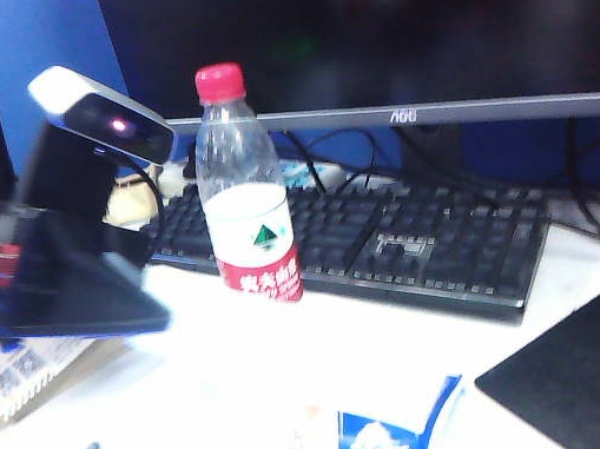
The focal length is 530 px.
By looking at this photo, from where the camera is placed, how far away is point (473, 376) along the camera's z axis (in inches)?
14.95

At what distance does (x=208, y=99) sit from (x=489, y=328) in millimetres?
272

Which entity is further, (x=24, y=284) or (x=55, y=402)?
(x=55, y=402)

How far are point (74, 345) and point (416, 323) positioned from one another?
28.3 cm

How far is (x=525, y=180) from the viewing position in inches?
23.16

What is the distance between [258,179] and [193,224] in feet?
0.788

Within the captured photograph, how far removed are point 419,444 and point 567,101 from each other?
0.288 meters

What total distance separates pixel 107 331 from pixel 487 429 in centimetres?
24.1

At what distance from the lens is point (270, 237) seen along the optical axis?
0.394 meters

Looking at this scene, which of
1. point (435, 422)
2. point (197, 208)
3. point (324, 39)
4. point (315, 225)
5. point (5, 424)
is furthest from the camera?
point (197, 208)

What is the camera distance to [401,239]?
1.591 ft

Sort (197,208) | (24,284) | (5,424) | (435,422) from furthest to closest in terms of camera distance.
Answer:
(197,208) > (5,424) > (435,422) > (24,284)

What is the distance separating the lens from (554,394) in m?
0.352

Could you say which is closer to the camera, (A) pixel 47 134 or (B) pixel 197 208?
(A) pixel 47 134

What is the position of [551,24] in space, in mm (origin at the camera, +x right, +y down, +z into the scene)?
(181, -144, 398)

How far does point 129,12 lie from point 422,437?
489mm

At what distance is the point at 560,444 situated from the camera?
319mm

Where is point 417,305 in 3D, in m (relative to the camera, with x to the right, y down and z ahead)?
(0.100, 0.069, 0.457)

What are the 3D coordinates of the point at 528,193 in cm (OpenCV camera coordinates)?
(20.1, -2.7, 48.1)

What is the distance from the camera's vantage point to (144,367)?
0.453 meters

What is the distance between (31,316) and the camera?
247 mm

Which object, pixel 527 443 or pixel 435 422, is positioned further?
pixel 527 443

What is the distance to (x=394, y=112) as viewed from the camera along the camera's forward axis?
477 millimetres
